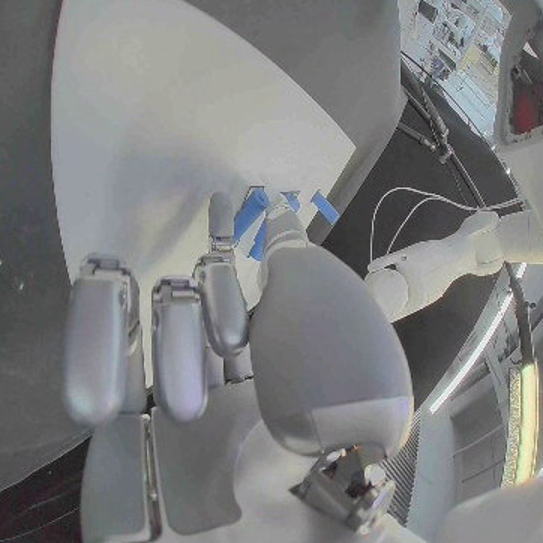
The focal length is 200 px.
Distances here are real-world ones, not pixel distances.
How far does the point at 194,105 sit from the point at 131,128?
0.100 ft

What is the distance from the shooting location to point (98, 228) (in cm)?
7.4

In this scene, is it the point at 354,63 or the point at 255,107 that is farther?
the point at 354,63

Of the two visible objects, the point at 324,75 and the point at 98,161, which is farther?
the point at 324,75

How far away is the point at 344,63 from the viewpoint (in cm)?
13.9

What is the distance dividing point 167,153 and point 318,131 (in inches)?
6.11

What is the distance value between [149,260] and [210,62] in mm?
102

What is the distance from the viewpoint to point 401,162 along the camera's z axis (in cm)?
59.8

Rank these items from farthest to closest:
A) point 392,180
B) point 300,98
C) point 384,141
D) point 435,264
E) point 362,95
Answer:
point 392,180 > point 384,141 > point 435,264 > point 362,95 > point 300,98

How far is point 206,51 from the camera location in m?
0.063

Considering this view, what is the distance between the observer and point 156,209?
0.099 metres

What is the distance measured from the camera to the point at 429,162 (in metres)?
0.552

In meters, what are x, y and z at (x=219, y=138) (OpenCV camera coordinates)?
(-0.029, -0.060, 0.103)

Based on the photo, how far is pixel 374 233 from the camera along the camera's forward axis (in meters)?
0.703

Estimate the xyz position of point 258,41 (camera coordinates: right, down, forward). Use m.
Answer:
(-0.005, -0.094, 0.076)

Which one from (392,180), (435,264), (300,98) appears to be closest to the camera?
(300,98)

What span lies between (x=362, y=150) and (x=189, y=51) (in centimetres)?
39.4

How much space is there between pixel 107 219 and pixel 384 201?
0.787 meters

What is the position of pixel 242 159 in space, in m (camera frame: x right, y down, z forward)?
(-0.019, -0.061, 0.128)

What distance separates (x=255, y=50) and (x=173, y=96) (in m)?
0.048

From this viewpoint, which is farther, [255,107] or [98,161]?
[255,107]

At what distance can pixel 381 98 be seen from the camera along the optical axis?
26.5 cm

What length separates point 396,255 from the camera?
381mm
